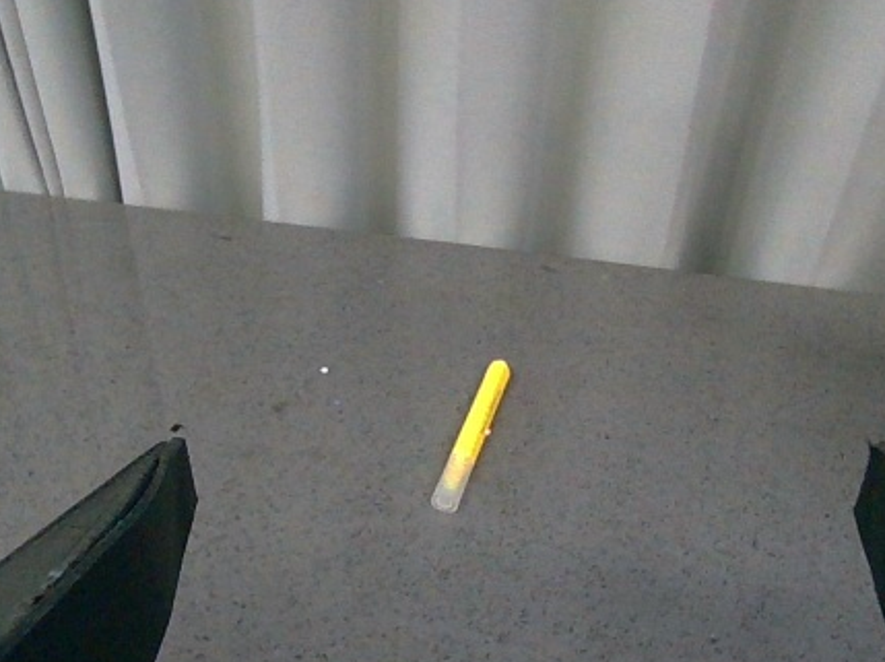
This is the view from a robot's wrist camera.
Forward distance along the tool axis, fingertips to the yellow marker at (477, 423), in cm? Just the number.
=> 31.9
